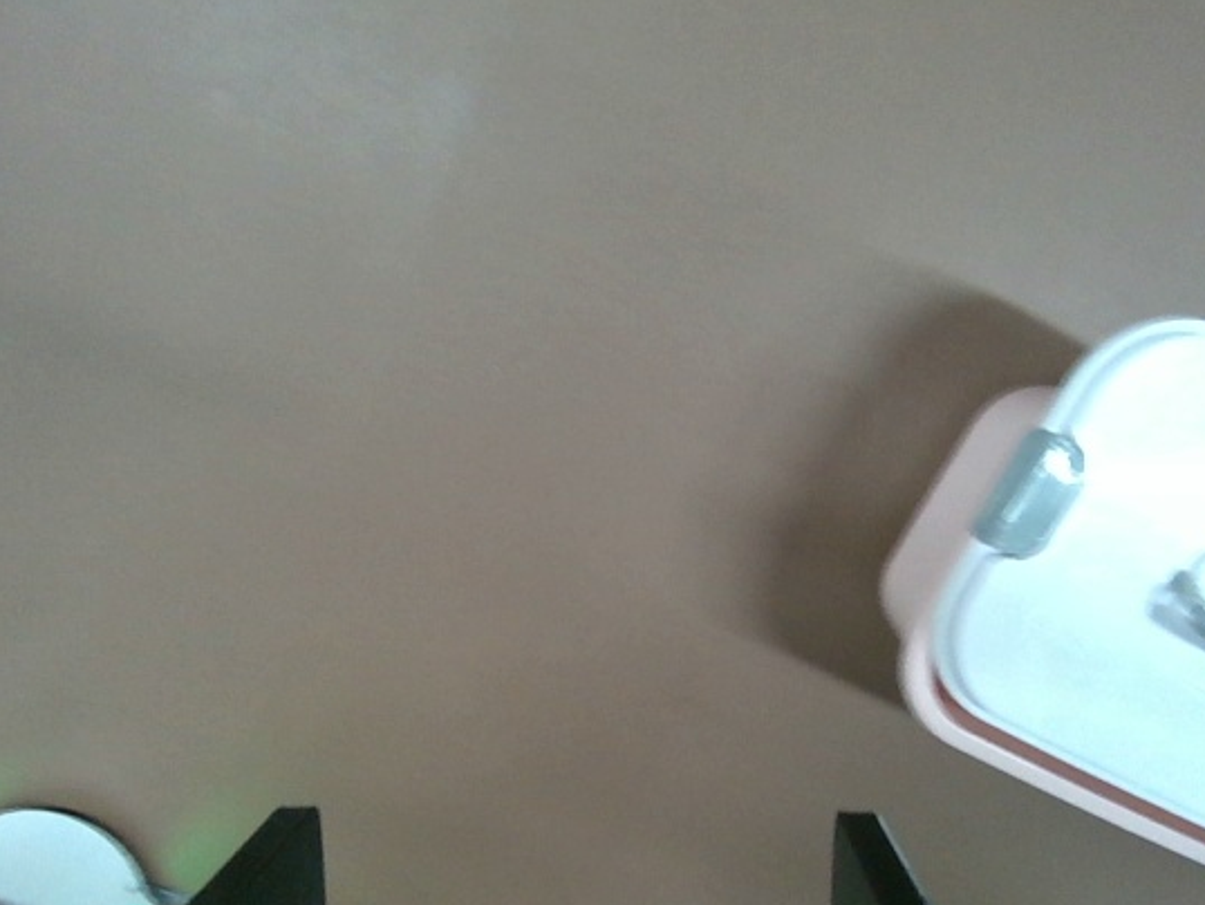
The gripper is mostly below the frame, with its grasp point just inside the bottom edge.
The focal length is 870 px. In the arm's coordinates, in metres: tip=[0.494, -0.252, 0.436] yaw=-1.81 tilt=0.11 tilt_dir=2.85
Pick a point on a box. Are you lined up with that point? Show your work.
Box: pixel (1163, 596)
Spot straight below the gripper: (621, 506)
Error right in the image ≈ 0.291 m
Error up in the image ≈ -0.035 m
Image right, in the arm's axes = (cos(yaw), sin(yaw)) = (cos(-1.81), sin(-1.81)) = (-0.237, -0.972)
Image up, in the arm's axes = (-sin(yaw), cos(yaw)) = (0.972, -0.237)
Move = error right × image right + error up × image up = 0.291 × (-0.237, -0.972) + (-0.035) × (0.972, -0.237) = (-0.103, -0.275) m
New position = tip + move = (0.494, -0.252) + (-0.103, -0.275) = (0.391, -0.527) m
Distance to move = √((-0.103)² + (-0.275)²) = 0.294 m
Lined up (within 0.02 m)? 0.294 ≥ 0.02, so no
